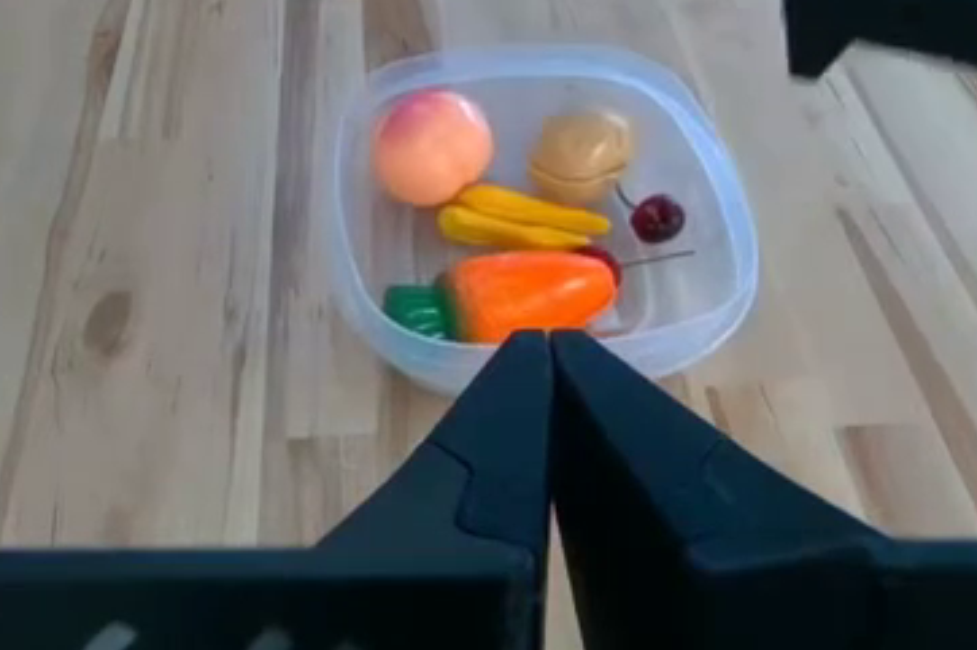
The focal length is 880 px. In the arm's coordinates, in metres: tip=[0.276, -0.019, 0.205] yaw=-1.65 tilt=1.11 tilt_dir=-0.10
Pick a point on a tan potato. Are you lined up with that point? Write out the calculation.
Tan potato: pixel (584, 149)
Spot straight below the gripper: below the picture
Offset right in the picture ≈ 0.048 m
Offset up in the picture ≈ 0.228 m
Picture right, in the arm's axes = (cos(yaw), sin(yaw)) = (cos(-1.65), sin(-1.65)) = (-0.079, -0.997)
Picture up, in the arm's axes = (-sin(yaw), cos(yaw)) = (0.997, -0.079)
Move = offset right * picture right + offset up * picture up = 0.048 * (-0.079, -0.997) + 0.228 * (0.997, -0.079) = (0.224, -0.066) m
New position = tip + move = (0.276, -0.019) + (0.224, -0.066) = (0.500, -0.085) m
Distance to move = sqrt(0.224^2 + (-0.066)^2) = 0.234 m
Lined up (within 0.02 m)? 0.234 >= 0.02, so no
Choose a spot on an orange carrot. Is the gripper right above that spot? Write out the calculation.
Orange carrot: pixel (533, 289)
Spot straight below the gripper: below the picture
Offset right in the picture ≈ 0.022 m
Offset up in the picture ≈ 0.148 m
Picture right, in the arm's axes = (cos(yaw), sin(yaw)) = (cos(-1.65), sin(-1.65)) = (-0.079, -0.997)
Picture up, in the arm's axes = (-sin(yaw), cos(yaw)) = (0.997, -0.079)
Move = offset right * picture right + offset up * picture up = 0.022 * (-0.079, -0.997) + 0.148 * (0.997, -0.079) = (0.146, -0.034) m
New position = tip + move = (0.276, -0.019) + (0.146, -0.034) = (0.422, -0.053) m
Distance to move = sqrt(0.146^2 + (-0.034)^2) = 0.150 m
Lined up (within 0.02 m)? 0.150 >= 0.02, so no
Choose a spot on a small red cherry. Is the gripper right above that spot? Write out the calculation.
Small red cherry: pixel (657, 219)
Spot straight below the gripper: below the picture
Offset right in the picture ≈ 0.080 m
Offset up in the picture ≈ 0.202 m
Picture right, in the arm's axes = (cos(yaw), sin(yaw)) = (cos(-1.65), sin(-1.65)) = (-0.079, -0.997)
Picture up, in the arm's axes = (-sin(yaw), cos(yaw)) = (0.997, -0.079)
Move = offset right * picture right + offset up * picture up = 0.080 * (-0.079, -0.997) + 0.202 * (0.997, -0.079) = (0.195, -0.096) m
New position = tip + move = (0.276, -0.019) + (0.195, -0.096) = (0.471, -0.115) m
Distance to move = sqrt(0.195^2 + (-0.096)^2) = 0.217 m
Lined up (within 0.02 m)? 0.217 >= 0.02, so no
